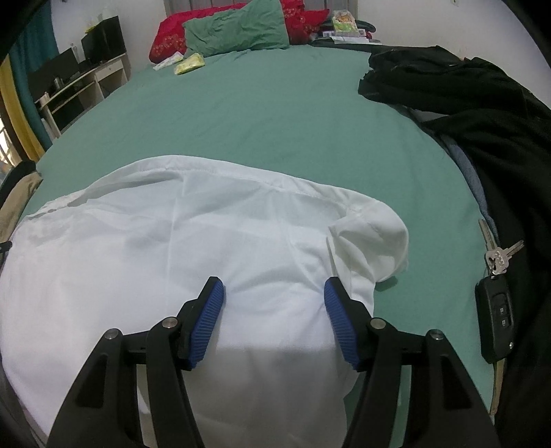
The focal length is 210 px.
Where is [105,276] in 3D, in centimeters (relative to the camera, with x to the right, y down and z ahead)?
(-13.0, 3.8, 12.4)

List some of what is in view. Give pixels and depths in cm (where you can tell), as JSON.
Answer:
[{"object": "car key fob", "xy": [496, 310]}, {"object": "white shirt", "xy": [179, 261], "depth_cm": 13.1}, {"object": "green bed", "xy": [275, 124], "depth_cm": 22.0}]

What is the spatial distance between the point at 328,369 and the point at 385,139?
220 millimetres

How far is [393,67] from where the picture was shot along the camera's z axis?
252 millimetres

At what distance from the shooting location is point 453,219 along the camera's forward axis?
128 mm

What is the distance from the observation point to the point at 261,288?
0.117 metres

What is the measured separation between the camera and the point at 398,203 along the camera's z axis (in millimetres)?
141

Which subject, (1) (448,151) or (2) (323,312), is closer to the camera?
(2) (323,312)

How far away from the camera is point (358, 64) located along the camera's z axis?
442mm

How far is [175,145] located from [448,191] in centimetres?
29.1

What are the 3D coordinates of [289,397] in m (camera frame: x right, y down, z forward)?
(0.008, 0.085, 0.082)

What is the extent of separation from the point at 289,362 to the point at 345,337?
0.114 ft

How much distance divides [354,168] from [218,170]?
0.376 feet

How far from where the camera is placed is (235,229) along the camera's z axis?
14.1cm

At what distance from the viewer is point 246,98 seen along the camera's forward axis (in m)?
0.280

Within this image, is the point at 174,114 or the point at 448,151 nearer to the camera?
the point at 448,151

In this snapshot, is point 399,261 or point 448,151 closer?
point 399,261

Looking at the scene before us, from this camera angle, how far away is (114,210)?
0.163m
